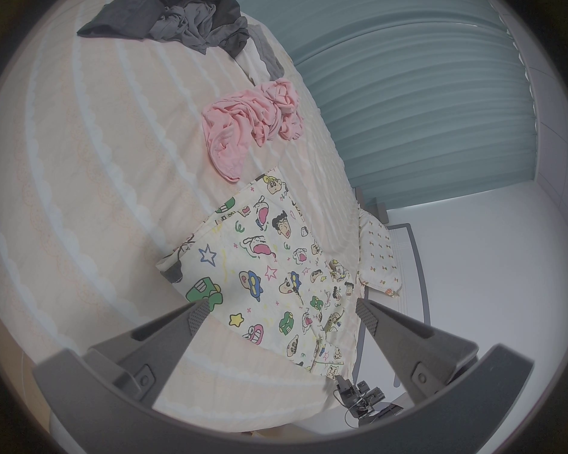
Query: From this vantage point, how far off is the spot at pixel [326, 356]? Roughly is fine. Say it as you would aloud.
Result: thirty-five centimetres
Query: Say the depth of the spot at pixel [424, 235]. Roughly is fine. Say it as you would aloud.
Result: one hundred ten centimetres
Query: Give the depth of the spot at pixel [337, 120] relative to the camera. Roughly is fine. Say it as you would aloud.
Result: one hundred thirteen centimetres
Query: What's the camera depth reading for the spot at pixel [267, 270]? Roughly is fine. Say it as you would aloud.
Result: twenty-six centimetres
Query: Give me the range from the camera to the spot at pixel [326, 161]. Roughly is fine. Say it as you would aloud.
Result: seventy-four centimetres
